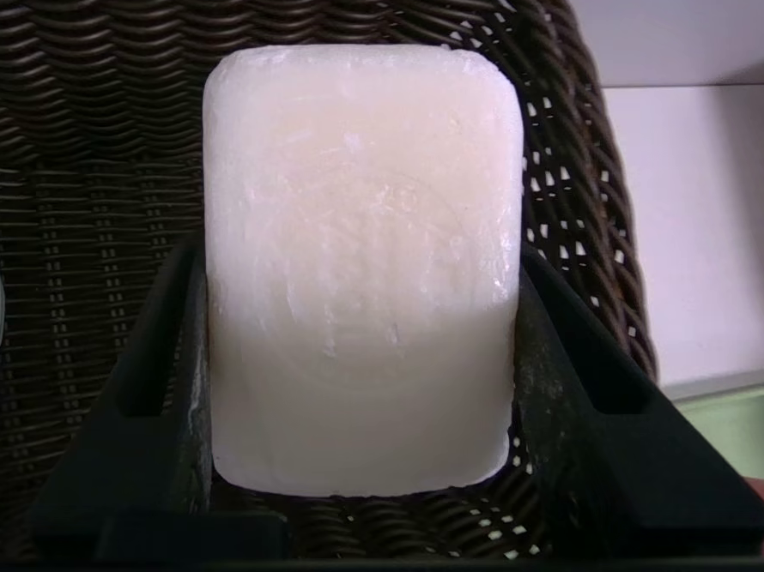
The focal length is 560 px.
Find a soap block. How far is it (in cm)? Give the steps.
Position in the image: (362, 272)
Opposite edges: (363, 45), (363, 496)
Size in the image = 496 - 45 = 451 px
Actual size ≈ 8.8 cm
Distance = focal length * actual size / size in the image = 560 * 8.8 / 451 = 10.9 cm
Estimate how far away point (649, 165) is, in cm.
30.7
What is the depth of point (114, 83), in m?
0.185
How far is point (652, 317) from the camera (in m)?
0.287
